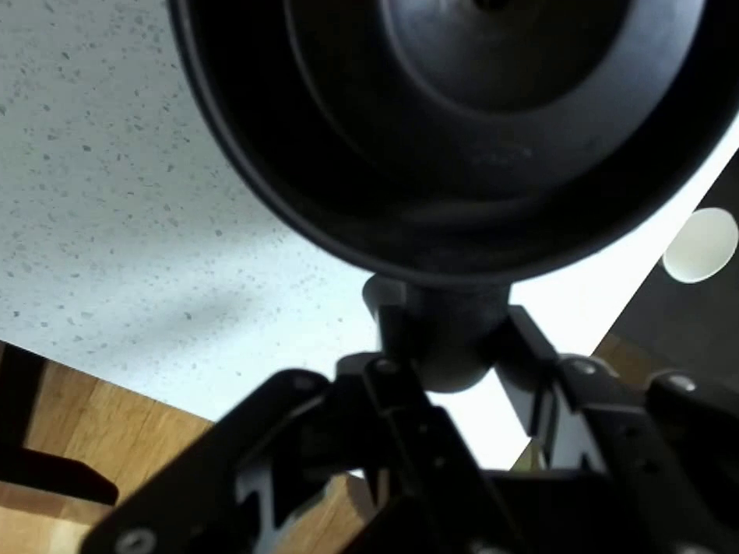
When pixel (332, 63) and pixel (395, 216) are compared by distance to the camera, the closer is pixel (332, 63).
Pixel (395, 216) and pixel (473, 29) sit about 44 millimetres from each other.
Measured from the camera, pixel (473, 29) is 118 millimetres away.
